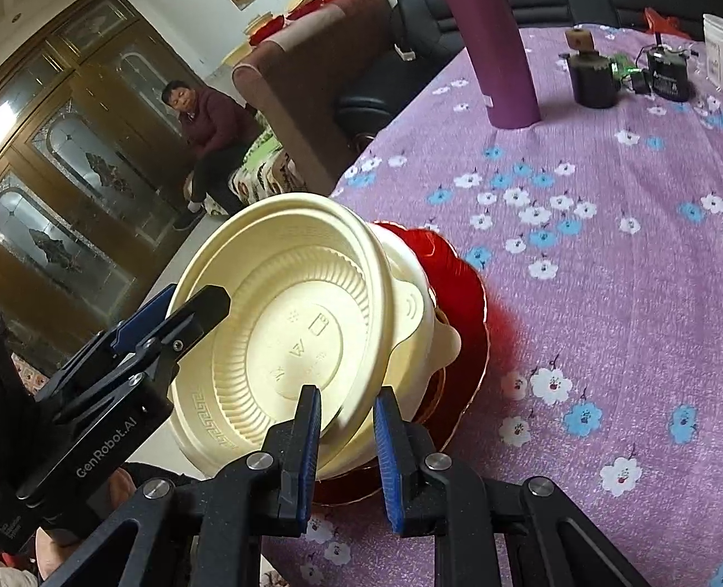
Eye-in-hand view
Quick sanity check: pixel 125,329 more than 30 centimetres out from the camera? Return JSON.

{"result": false}

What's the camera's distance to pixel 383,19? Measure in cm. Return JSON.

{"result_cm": 131.9}

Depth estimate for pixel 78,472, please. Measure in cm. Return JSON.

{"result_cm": 7.6}

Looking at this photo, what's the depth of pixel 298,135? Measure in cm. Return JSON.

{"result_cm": 126.9}

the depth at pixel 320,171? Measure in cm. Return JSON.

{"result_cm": 143.3}

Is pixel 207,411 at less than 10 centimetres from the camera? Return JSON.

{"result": false}

